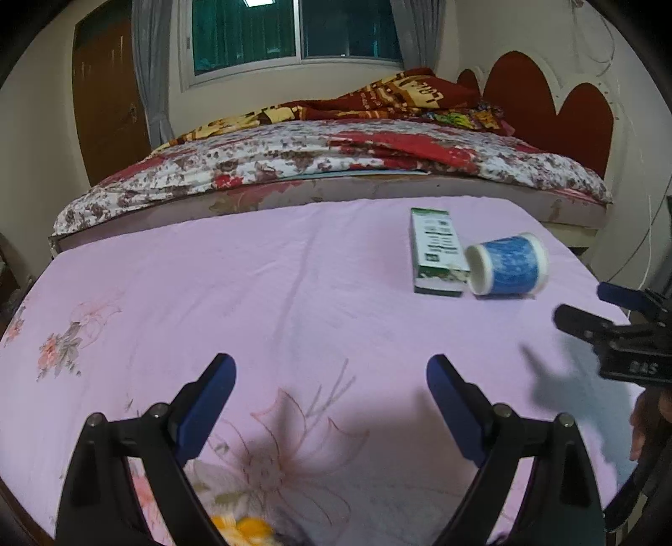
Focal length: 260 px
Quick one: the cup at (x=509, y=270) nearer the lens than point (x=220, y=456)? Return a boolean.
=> False
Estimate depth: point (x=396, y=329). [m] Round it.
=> 0.22 metres.
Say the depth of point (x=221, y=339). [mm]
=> 220 millimetres.
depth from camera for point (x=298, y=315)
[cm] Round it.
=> 24 centimetres.
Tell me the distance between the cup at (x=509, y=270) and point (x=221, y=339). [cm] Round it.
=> 28 centimetres.
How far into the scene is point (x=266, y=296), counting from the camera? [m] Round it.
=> 0.26 metres.
